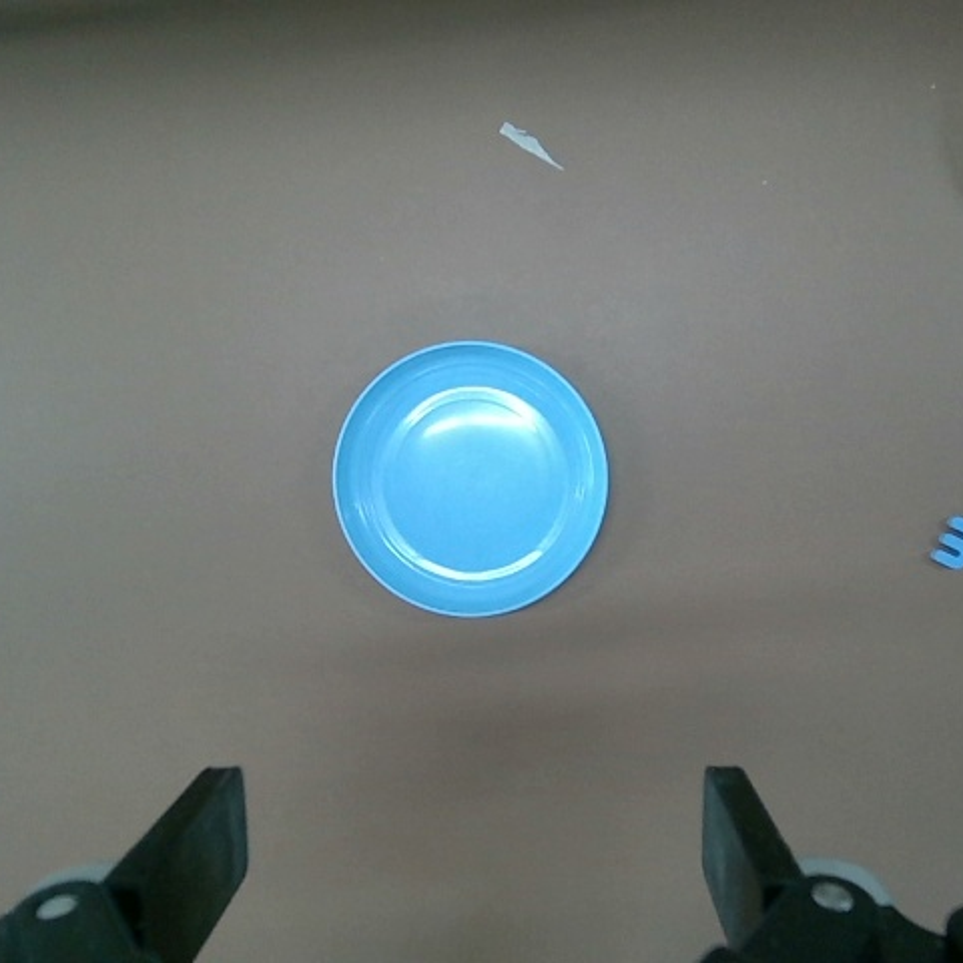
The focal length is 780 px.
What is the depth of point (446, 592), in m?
0.572
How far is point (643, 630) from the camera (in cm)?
58.6
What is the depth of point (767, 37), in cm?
56.1
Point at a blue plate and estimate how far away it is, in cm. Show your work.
Location: (472, 478)
Opposite edges: (332, 479), (608, 479)
Size in the image = 608 − 332 = 276 px
Physical size ≈ 20.0 cm
Distance = focal length × physical size ÷ size in the image = 780 × 20.0 ÷ 276 = 56.5 cm
